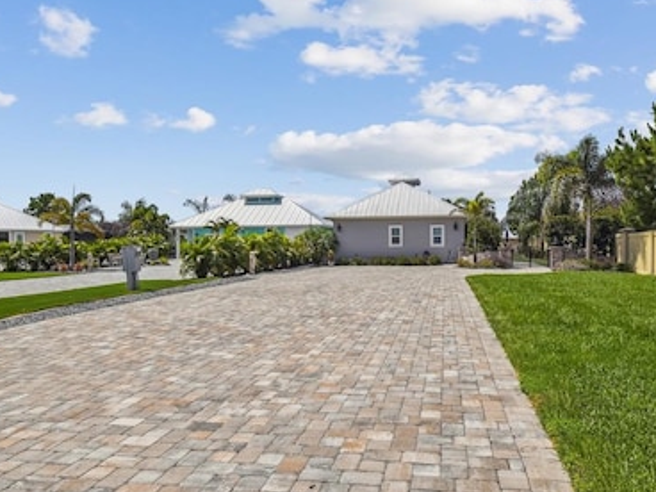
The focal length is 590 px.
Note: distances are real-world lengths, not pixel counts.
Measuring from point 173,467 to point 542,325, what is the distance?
23.6 feet

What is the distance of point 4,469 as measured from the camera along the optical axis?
4180 mm

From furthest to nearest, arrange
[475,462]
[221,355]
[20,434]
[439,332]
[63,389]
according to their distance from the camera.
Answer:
[439,332] > [221,355] > [63,389] > [20,434] > [475,462]

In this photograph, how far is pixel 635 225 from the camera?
23.1 m

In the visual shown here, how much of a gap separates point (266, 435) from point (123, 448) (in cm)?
107

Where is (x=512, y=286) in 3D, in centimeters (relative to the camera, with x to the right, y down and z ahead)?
(541, 117, 1718)

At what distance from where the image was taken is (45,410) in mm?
5584

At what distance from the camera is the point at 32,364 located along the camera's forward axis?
7659 millimetres

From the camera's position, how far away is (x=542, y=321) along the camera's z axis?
395 inches

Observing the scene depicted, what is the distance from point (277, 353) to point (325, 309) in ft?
15.7

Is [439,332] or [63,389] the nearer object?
[63,389]

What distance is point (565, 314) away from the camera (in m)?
10.7

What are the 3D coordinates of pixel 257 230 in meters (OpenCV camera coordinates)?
(-4.69, -1.02, 40.06)

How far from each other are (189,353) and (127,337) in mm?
1887

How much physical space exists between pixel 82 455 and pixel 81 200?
3279 centimetres

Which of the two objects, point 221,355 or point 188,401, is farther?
point 221,355

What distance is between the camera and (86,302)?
14.4 m

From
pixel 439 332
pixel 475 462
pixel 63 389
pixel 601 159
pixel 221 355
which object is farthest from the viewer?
pixel 601 159

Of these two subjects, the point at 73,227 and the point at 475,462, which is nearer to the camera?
the point at 475,462

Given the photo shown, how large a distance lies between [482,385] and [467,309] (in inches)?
259

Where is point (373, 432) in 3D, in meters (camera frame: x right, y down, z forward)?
(0.37, 1.49, 4.74)

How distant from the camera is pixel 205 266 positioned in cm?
2250

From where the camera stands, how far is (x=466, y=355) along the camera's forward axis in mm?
7766
